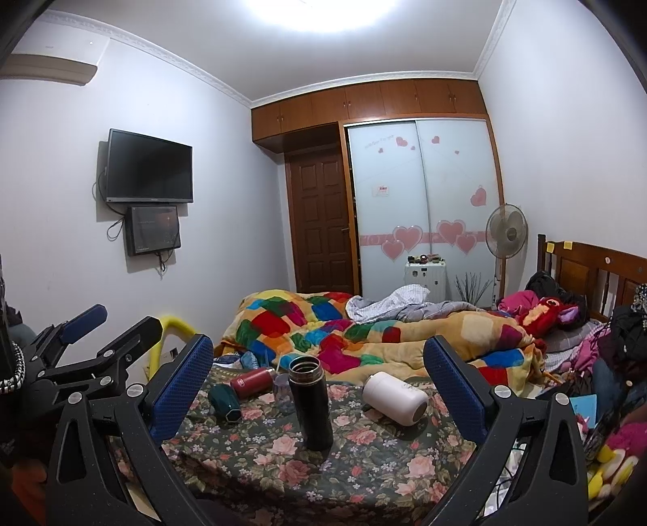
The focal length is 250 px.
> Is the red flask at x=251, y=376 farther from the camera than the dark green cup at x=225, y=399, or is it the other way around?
The red flask is further away.
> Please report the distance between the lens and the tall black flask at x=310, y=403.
About 37.5 cm.
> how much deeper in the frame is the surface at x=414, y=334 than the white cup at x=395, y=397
Something like 46.9 cm.
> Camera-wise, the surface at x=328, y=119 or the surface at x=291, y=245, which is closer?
The surface at x=328, y=119, by the look of it.
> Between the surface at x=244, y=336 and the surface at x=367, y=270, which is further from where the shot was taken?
I think the surface at x=367, y=270.
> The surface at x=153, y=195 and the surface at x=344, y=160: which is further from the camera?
The surface at x=344, y=160.
